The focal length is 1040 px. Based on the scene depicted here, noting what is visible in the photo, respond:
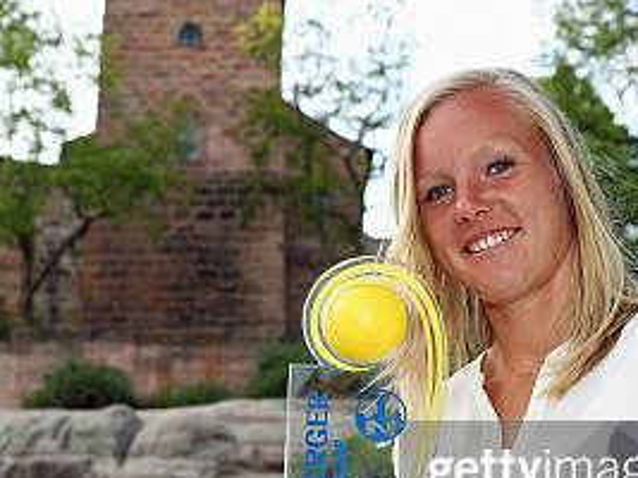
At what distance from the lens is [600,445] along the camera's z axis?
4.13 ft

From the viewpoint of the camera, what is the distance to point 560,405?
1309 millimetres

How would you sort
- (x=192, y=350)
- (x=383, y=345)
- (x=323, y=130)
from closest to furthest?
(x=383, y=345), (x=192, y=350), (x=323, y=130)

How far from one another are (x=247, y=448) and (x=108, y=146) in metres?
12.3

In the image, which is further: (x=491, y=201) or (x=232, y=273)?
(x=232, y=273)

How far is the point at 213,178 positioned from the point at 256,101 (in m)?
2.44

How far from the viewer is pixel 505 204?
141 centimetres

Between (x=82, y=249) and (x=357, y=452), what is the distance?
25.5 meters

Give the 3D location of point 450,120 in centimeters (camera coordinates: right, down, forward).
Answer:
(18, -16, 146)

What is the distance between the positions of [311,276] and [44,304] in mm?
7037

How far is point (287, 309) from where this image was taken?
1010 inches

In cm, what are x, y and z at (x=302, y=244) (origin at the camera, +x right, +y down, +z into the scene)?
(-43, 16, 2663)

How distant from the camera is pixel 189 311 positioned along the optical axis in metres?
25.2

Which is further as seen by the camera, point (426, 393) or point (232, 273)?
point (232, 273)

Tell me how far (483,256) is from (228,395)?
1692cm

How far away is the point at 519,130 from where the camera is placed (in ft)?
4.75

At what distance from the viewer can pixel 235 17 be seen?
26873 mm

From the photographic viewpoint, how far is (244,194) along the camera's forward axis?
25.6m

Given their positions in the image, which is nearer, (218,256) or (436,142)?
(436,142)

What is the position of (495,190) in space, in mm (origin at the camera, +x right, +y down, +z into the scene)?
(235, -64, 1415)

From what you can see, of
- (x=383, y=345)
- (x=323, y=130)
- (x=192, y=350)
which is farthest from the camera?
(x=323, y=130)

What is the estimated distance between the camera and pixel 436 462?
53.8 inches

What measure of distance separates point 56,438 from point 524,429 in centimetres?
1264
